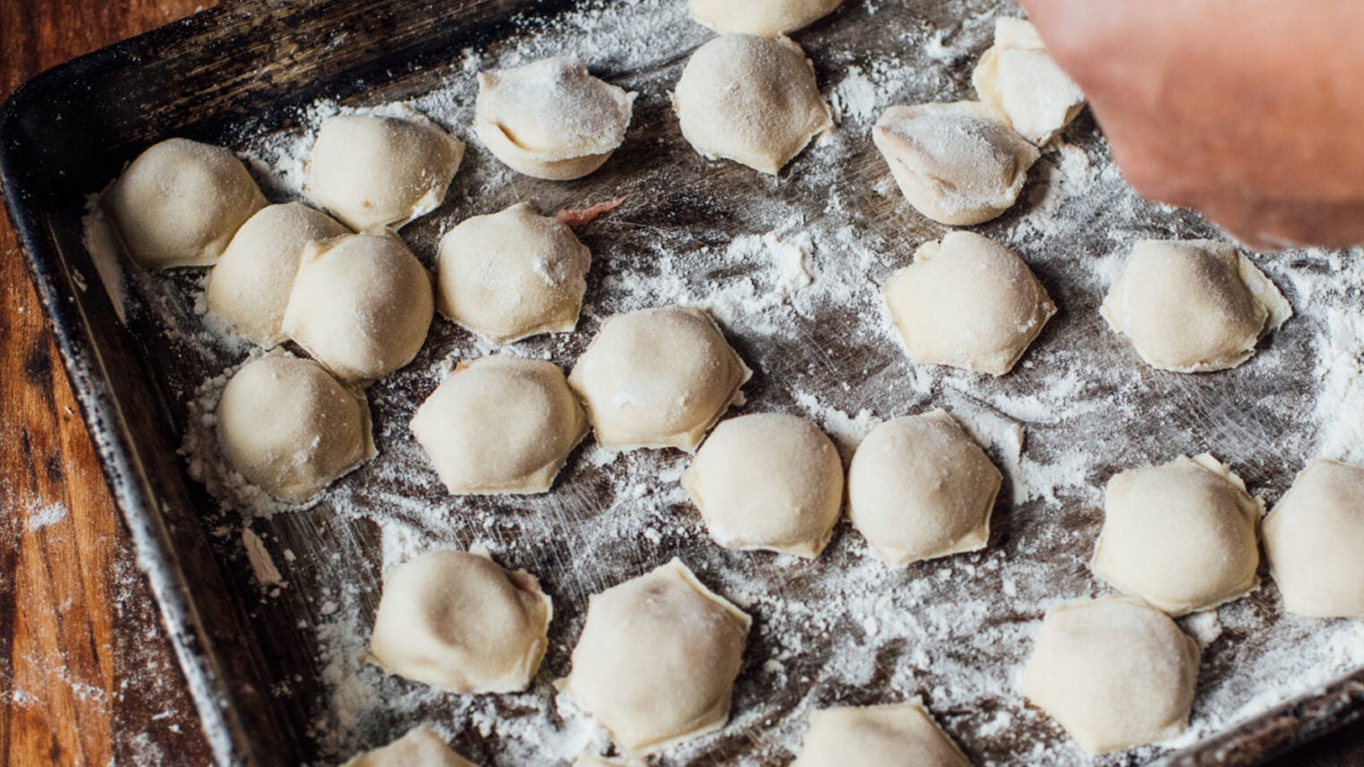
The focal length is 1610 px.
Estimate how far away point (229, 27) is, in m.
0.33
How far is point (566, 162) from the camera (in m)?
0.34
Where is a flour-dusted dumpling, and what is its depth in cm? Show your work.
Location: (657, 659)
Opposite edges: (609, 730), (704, 586)
Span in pixels = √((704 − 609)² + (730 − 586)²) = 173 px
Real span ≈ 3.2 cm
Distance from the camera = focal length × real span ÷ span in pixels = 1610 × 3.2 ÷ 173 = 29.8 cm
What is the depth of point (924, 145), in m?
0.34
